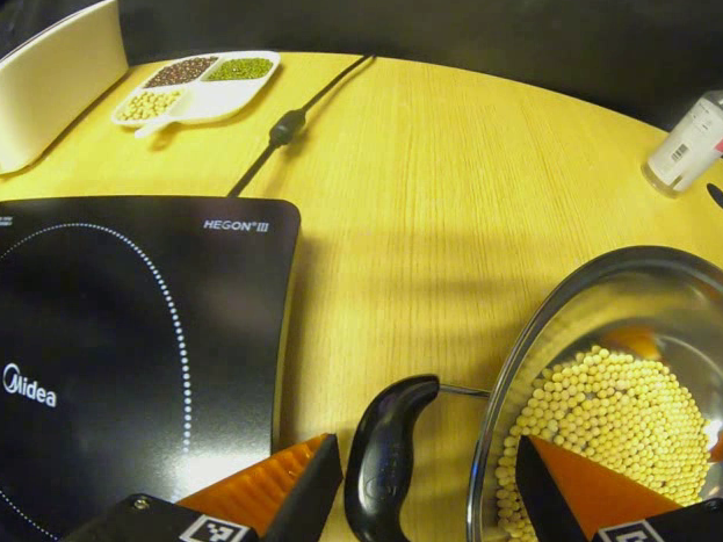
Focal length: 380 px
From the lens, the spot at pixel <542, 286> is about 24 cm away.
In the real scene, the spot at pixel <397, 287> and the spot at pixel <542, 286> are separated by 11 cm, point to point.
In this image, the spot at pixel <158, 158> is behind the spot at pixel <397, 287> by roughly 4 cm.
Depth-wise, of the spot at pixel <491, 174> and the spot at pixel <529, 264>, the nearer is the spot at pixel <529, 264>.
